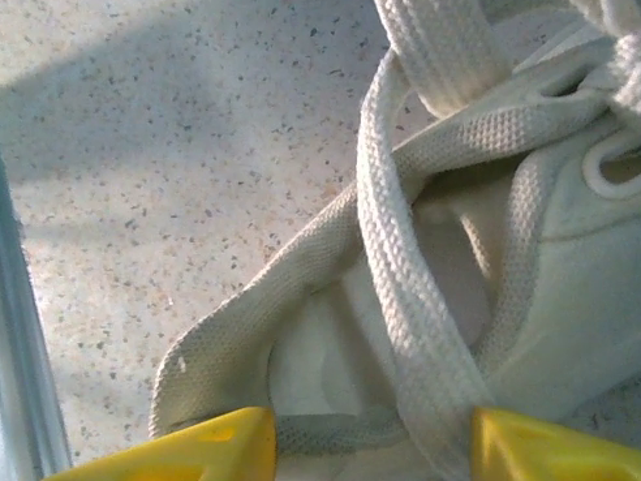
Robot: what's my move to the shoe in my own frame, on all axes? Right 0.039 m, up 0.034 m, forward 0.020 m
